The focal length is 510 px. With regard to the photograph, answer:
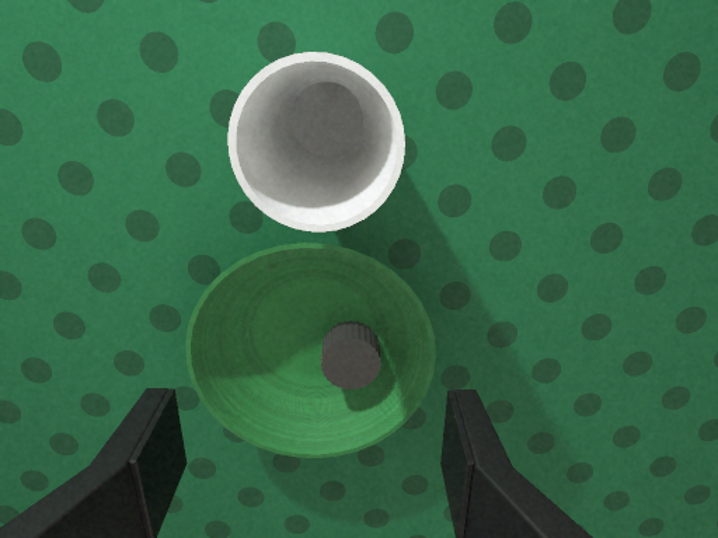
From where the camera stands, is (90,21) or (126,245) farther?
(126,245)

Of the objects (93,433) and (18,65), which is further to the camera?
(93,433)

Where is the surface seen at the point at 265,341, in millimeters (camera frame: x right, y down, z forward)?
(-62, 48, 336)

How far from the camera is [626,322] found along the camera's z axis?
34.1 cm

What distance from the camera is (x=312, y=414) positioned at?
0.345m

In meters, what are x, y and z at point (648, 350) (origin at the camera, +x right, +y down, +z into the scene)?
(0.199, 0.056, 0.349)

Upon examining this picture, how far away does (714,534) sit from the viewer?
41.7 centimetres

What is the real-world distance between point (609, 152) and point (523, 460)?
23.1 cm

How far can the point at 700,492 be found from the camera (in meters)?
0.399

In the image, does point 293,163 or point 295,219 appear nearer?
point 295,219

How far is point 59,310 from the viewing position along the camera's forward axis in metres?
0.329

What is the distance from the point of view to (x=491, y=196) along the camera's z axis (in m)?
0.306

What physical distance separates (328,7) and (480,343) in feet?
0.741

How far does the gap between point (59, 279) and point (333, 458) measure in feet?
0.737

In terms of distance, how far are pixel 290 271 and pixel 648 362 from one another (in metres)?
0.254

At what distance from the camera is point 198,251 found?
0.316m

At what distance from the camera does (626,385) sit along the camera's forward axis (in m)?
0.360
